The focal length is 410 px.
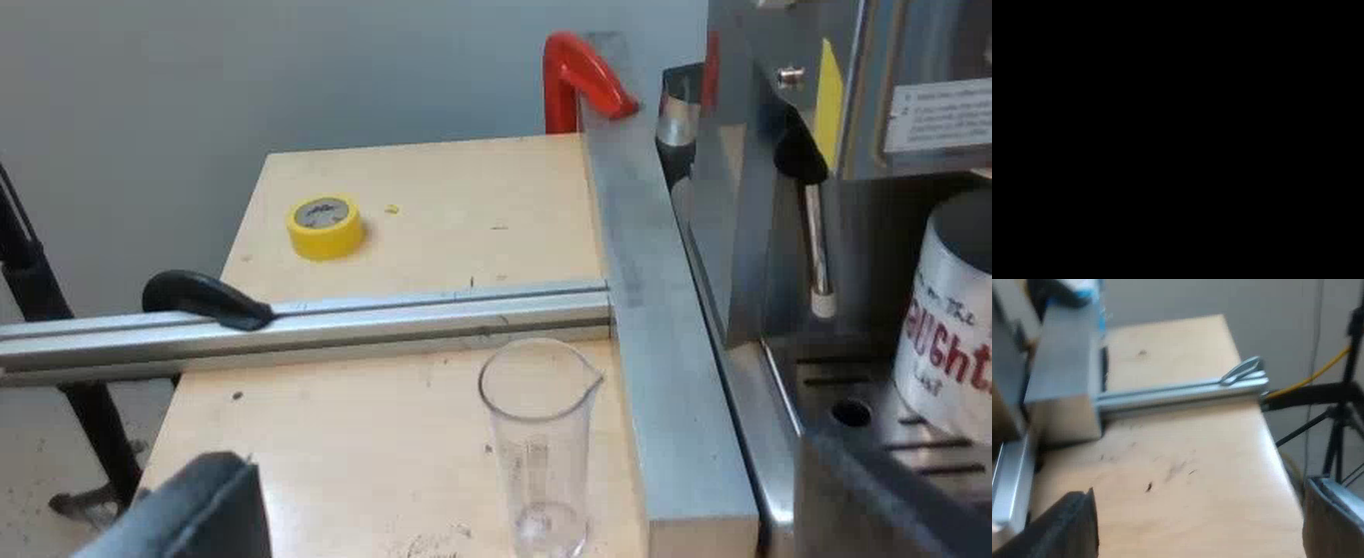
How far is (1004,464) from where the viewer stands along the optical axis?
46.9 centimetres

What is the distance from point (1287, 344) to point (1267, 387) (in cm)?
102.7

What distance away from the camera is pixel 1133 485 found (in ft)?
1.619

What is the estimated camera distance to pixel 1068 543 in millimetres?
91

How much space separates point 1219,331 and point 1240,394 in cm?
21.2

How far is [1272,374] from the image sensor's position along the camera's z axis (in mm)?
1631

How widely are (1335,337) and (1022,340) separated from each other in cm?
118.6

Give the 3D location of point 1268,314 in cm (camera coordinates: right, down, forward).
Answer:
(32.3, -37.0, 145.5)

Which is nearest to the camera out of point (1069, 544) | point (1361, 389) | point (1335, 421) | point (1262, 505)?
point (1069, 544)

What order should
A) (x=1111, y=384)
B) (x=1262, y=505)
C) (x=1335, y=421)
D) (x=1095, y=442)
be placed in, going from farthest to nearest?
1. (x=1335, y=421)
2. (x=1111, y=384)
3. (x=1095, y=442)
4. (x=1262, y=505)

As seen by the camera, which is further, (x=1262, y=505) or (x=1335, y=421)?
(x=1335, y=421)

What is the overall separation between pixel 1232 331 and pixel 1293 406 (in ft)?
1.625

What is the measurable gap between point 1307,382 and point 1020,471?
2.684ft

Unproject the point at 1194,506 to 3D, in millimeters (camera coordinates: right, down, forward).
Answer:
(19, 100, 462)

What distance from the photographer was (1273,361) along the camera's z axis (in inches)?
62.69

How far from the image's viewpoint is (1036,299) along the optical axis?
751 mm

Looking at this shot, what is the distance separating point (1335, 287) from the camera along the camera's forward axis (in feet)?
4.639

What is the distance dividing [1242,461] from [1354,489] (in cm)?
107.1

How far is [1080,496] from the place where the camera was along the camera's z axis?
0.104 m

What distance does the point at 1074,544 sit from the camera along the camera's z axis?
0.095 metres

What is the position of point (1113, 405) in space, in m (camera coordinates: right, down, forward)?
(-0.090, -0.018, 0.573)

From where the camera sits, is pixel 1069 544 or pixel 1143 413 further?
pixel 1143 413

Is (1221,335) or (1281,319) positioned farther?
(1281,319)
